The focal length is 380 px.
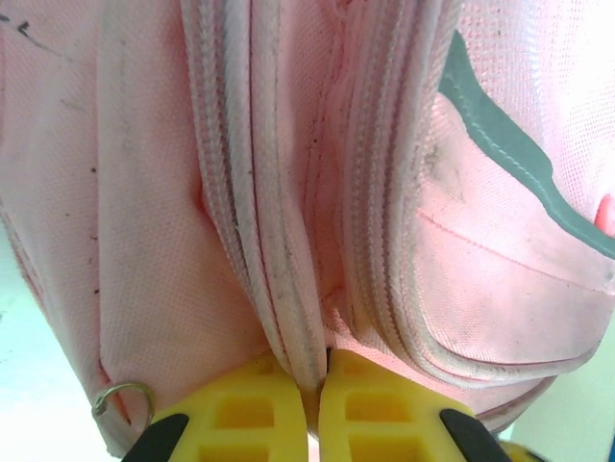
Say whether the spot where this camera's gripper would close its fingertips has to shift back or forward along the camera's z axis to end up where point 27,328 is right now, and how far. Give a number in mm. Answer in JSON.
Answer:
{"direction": "forward", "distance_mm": 35}

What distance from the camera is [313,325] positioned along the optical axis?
78mm

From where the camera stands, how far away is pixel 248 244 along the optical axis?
71 millimetres

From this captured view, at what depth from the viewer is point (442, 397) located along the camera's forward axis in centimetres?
6.7

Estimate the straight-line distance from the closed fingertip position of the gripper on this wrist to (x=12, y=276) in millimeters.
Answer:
105

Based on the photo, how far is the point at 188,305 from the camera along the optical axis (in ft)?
0.27

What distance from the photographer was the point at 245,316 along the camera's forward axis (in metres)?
0.09

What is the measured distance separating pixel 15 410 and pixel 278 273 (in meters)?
0.12

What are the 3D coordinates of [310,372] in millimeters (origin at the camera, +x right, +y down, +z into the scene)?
(1, 29, 76)

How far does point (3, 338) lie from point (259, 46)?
0.13 meters

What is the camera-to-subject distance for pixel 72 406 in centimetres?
14.3

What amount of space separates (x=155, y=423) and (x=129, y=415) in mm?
38

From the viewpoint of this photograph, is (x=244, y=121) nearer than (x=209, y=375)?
Yes

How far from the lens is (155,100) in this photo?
0.232 feet

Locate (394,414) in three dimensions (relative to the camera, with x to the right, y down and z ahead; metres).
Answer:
(0.016, 0.034, 0.069)

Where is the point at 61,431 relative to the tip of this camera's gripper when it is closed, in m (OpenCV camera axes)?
(-0.095, 0.041, 0.048)

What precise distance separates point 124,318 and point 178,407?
0.03 metres

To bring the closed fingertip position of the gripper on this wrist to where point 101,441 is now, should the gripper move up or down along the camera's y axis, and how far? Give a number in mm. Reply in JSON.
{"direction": "down", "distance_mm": 51}

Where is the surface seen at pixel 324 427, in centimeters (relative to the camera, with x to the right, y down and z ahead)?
(0.3, 3.1, 5.9)

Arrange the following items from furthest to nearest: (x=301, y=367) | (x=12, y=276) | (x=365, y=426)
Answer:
(x=12, y=276) > (x=301, y=367) > (x=365, y=426)

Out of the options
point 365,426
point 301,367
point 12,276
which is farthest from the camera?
point 12,276

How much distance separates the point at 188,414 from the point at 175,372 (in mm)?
24

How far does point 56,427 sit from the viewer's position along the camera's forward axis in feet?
0.46

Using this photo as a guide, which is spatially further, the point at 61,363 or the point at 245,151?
the point at 61,363

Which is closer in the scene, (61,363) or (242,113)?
(242,113)

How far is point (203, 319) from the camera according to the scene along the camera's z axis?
0.272 feet
